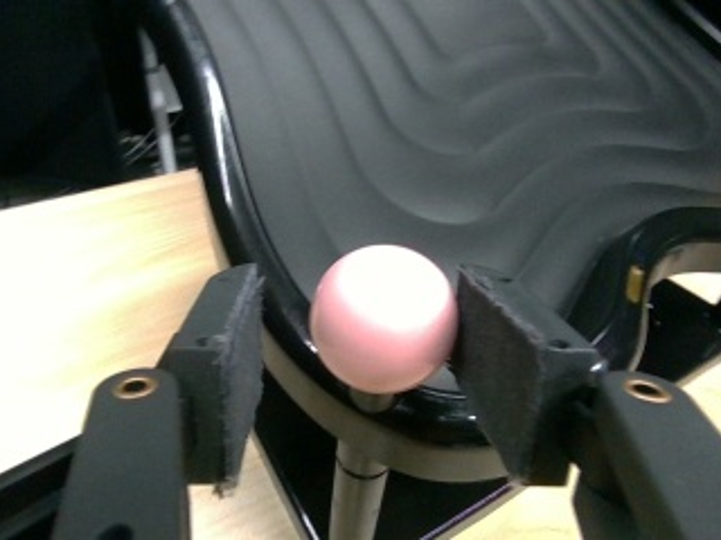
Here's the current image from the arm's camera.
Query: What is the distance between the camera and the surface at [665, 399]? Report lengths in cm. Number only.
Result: 6.9
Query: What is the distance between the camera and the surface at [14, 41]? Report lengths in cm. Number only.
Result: 108.7
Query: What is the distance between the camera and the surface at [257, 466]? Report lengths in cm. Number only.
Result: 21.3
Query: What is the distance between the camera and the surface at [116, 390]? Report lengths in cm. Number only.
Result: 6.5
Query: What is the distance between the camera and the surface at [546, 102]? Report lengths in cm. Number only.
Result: 23.8
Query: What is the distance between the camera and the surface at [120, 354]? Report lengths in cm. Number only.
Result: 25.2
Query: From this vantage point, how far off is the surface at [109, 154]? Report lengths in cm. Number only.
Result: 127.2
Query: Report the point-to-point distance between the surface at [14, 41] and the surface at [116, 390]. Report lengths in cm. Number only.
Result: 140.9
